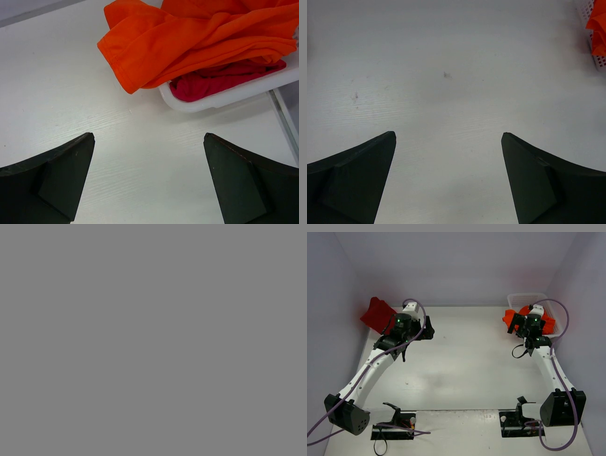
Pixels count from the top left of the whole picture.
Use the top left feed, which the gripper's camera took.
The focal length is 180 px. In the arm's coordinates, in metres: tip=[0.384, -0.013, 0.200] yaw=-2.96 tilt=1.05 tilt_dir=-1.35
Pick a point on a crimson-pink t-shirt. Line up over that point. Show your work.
Crimson-pink t-shirt: at (220, 79)
Spot straight below the gripper: (158, 143)
Gap right in the image ≈ 0.100 m
Gap up in the image ≈ 0.094 m
Image right, in the arm's axes = (cos(yaw), sin(yaw)) = (cos(-2.96), sin(-2.96)) = (-0.984, -0.181)
Image up, in the arm's axes = (-sin(yaw), cos(yaw)) = (0.181, -0.984)
Move = gap right · image right + gap up · image up = 0.100 · (-0.984, -0.181) + 0.094 · (0.181, -0.984) = (-0.081, -0.111) m
Goal = tip + move = (0.384, -0.013) + (-0.081, -0.111) = (0.303, -0.124) m
Distance to move = √((-0.081)² + (-0.111)²) = 0.137 m
Lined up to begin with (within 0.02 m)? 0.137 ≥ 0.02, so no
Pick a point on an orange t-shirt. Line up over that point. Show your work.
Orange t-shirt: at (187, 37)
Spot straight below the gripper: (158, 143)
Gap right in the image ≈ 0.045 m
Gap up in the image ≈ 0.136 m
Image right, in the arm's axes = (cos(yaw), sin(yaw)) = (cos(-2.96), sin(-2.96)) = (-0.984, -0.181)
Image up, in the arm's axes = (-sin(yaw), cos(yaw)) = (0.181, -0.984)
Move = gap right · image right + gap up · image up = 0.045 · (-0.984, -0.181) + 0.136 · (0.181, -0.984) = (-0.020, -0.142) m
Goal = tip + move = (0.384, -0.013) + (-0.020, -0.142) = (0.364, -0.155) m
Distance to move = √((-0.020)² + (-0.142)²) = 0.143 m
Lined up to begin with (within 0.02 m)? 0.143 ≥ 0.02, so no
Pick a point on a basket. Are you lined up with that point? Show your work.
Basket: at (224, 95)
Spot straight below the gripper: (158, 143)
Gap right in the image ≈ 0.095 m
Gap up in the image ≈ 0.061 m
Image right, in the arm's axes = (cos(yaw), sin(yaw)) = (cos(-2.96), sin(-2.96)) = (-0.984, -0.181)
Image up, in the arm's axes = (-sin(yaw), cos(yaw)) = (0.181, -0.984)
Move = gap right · image right + gap up · image up = 0.095 · (-0.984, -0.181) + 0.061 · (0.181, -0.984) = (-0.082, -0.077) m
Goal = tip + move = (0.384, -0.013) + (-0.082, -0.077) = (0.302, -0.090) m
Distance to move = √((-0.082)² + (-0.077)²) = 0.112 m
Lined up (within 0.02 m)? 0.112 ≥ 0.02, so no
